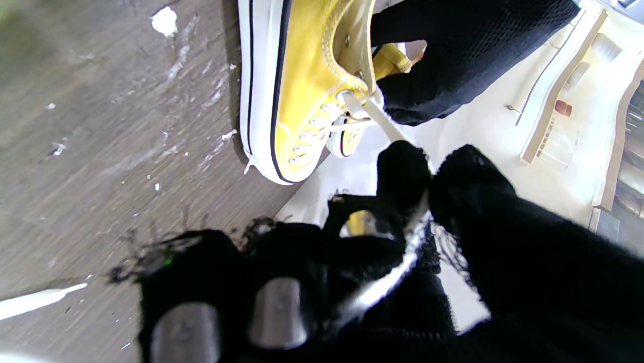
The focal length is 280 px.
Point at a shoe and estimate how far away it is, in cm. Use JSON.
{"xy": [307, 67], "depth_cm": 16.5}
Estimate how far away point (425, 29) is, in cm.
17.9
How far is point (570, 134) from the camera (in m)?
0.67
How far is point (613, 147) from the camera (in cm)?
67.1
